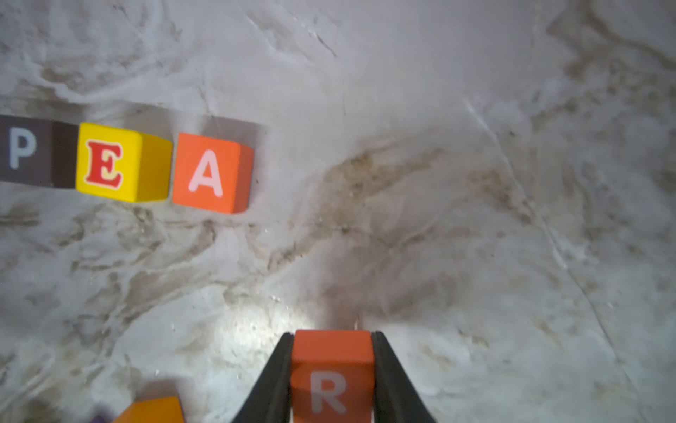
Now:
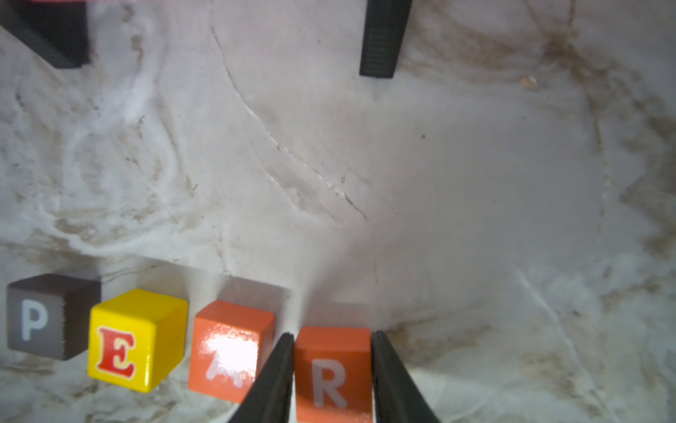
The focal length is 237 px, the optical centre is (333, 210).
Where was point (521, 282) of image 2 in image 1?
[467, 108]
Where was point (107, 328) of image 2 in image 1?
[96, 141]
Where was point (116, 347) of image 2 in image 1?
[104, 159]
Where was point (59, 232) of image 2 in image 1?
[46, 82]
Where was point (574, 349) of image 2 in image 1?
[510, 166]
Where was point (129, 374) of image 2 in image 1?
[116, 185]
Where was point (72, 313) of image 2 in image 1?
[59, 146]
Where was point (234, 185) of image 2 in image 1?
[216, 29]
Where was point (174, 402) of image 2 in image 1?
[159, 242]
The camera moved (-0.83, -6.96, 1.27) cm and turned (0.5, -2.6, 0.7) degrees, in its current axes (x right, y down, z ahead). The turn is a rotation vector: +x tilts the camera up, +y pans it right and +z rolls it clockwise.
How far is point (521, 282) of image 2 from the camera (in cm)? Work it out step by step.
Same point in image 1: (467, 108)
Lens distortion: small, but non-square pixels can throw off triangulation
Depth ≈ 9.3 cm
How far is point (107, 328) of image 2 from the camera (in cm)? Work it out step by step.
Same point in image 1: (96, 141)
Lens distortion: small, but non-square pixels can throw off triangulation
Depth ≈ 9.6 cm
